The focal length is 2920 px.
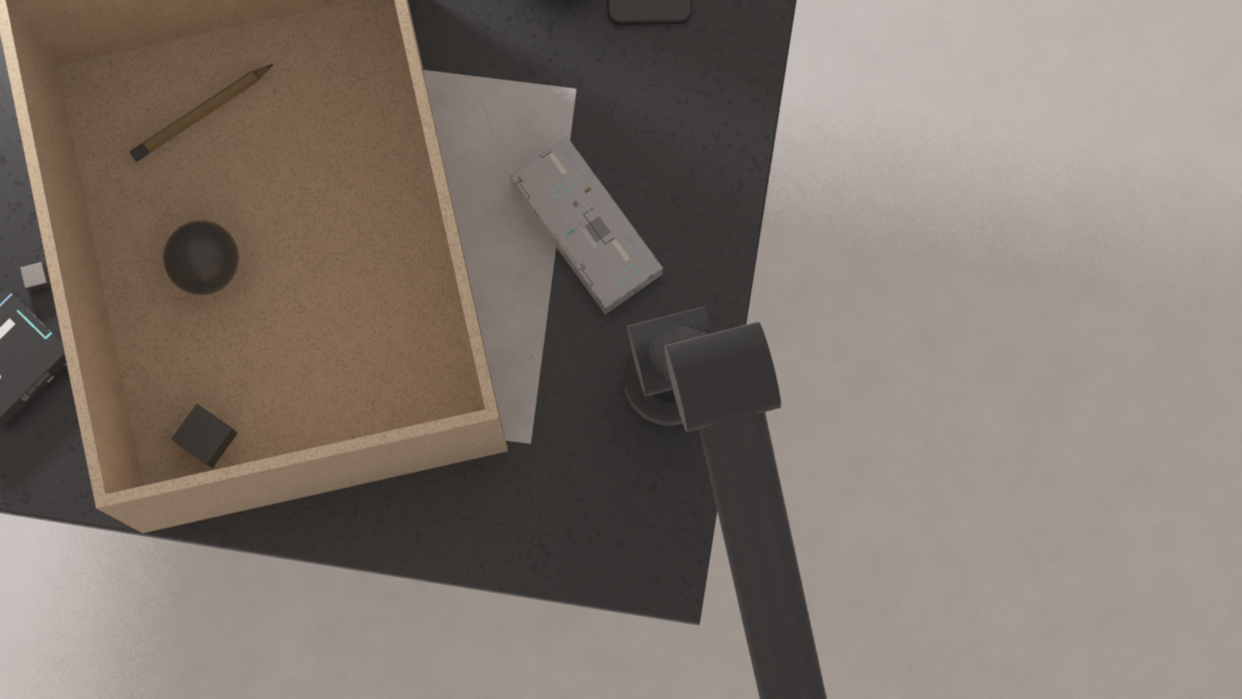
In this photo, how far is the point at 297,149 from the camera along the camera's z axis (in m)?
2.38

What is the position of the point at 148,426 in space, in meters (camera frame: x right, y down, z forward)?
(-0.380, 0.062, 2.348)

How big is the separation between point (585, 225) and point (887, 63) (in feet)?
3.04

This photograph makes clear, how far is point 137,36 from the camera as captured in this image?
2361mm

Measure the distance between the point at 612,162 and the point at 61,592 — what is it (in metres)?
1.01

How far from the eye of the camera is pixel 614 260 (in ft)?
7.68

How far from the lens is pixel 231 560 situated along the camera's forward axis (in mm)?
3104

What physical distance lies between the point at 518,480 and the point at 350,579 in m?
0.80

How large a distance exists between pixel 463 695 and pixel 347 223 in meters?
0.85

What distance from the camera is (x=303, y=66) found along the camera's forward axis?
2.39m

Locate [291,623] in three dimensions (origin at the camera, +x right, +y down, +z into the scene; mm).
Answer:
(-350, 291, 3095)

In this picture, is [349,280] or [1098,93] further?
[1098,93]

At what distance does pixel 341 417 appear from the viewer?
7.712ft

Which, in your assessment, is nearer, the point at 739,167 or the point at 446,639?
the point at 739,167

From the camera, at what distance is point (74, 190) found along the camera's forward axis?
7.631 feet

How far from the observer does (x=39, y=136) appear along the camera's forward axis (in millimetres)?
2194

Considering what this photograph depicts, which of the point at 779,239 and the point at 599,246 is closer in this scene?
the point at 599,246
